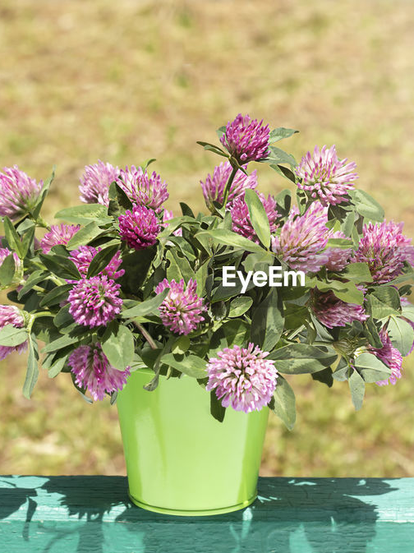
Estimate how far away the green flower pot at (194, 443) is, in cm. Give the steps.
Edges: (118, 418), (268, 418)
True size ≈ 8.8 cm
Size in the image = 268 − 118 = 150 px
Focal length ≈ 2620 px
Depth = focal length × true size / size in the image = 2620 × 8.8 / 150 = 153.7 cm
